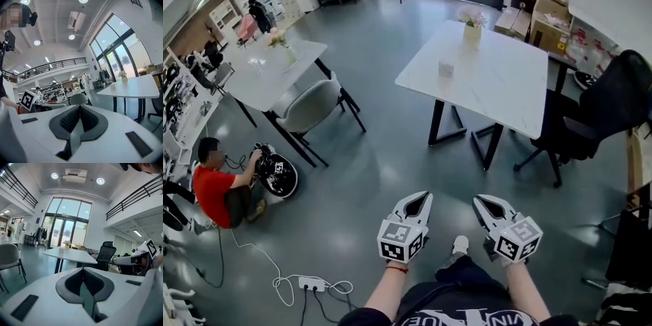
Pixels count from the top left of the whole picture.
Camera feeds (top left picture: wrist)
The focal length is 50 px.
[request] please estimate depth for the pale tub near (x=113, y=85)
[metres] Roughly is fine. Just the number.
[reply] 0.6
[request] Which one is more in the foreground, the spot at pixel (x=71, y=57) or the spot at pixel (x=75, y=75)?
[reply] spot at pixel (x=71, y=57)
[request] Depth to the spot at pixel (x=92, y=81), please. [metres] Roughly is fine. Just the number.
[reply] 4.9
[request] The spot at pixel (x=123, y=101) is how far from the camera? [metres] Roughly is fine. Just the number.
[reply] 1.3
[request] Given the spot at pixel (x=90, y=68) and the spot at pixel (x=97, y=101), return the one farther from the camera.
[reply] spot at pixel (x=90, y=68)
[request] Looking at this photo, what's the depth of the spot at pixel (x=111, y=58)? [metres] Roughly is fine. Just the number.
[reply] 3.0
